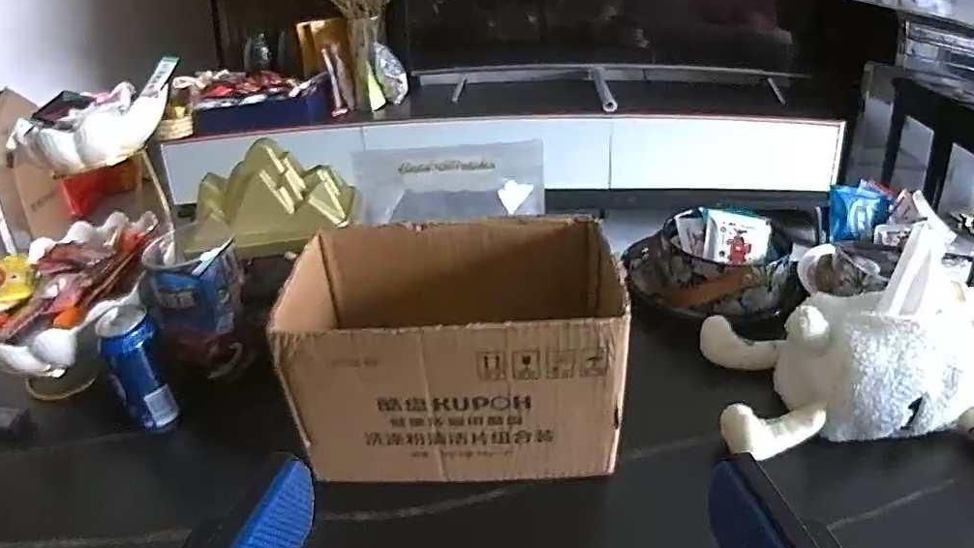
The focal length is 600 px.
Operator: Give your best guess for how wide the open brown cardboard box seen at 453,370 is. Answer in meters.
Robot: 0.233 meters, roughly.
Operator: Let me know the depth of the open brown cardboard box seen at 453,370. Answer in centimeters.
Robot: 37.5 centimeters or so.
